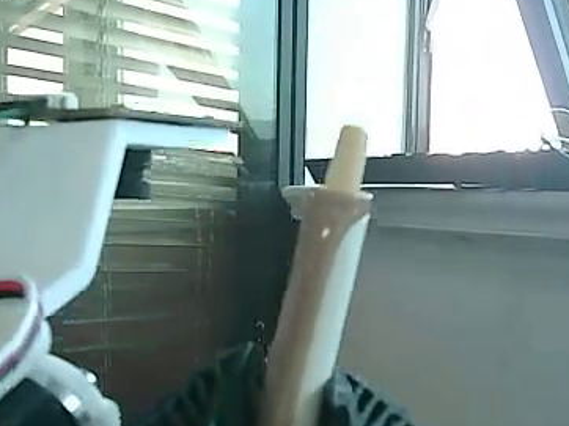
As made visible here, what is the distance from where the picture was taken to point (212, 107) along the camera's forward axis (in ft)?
2.255

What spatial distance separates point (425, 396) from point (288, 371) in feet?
1.541

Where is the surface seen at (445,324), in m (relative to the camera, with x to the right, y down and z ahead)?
(0.125, 0.086, 0.538)

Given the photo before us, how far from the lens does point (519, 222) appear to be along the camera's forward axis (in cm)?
44.4

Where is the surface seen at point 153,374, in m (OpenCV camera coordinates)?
(-0.121, 0.150, 0.661)

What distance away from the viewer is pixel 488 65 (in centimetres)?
86.5

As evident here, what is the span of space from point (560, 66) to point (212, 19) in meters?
0.454

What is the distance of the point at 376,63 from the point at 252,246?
0.244m

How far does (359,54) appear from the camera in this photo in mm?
756

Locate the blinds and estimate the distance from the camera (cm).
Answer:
[0, 5], 57.9 cm

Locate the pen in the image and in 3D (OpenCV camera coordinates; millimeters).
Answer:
(302,319), at (3, 19, 123)

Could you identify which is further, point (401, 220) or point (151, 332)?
point (151, 332)

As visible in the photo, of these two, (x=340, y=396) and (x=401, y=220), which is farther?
(x=401, y=220)

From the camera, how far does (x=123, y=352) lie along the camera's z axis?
644mm

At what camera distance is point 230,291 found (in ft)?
2.297

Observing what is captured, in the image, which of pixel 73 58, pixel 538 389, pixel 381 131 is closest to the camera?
pixel 538 389

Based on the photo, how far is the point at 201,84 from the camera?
680mm

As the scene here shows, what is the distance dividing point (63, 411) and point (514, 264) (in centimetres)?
41.3

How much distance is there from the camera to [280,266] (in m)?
0.694
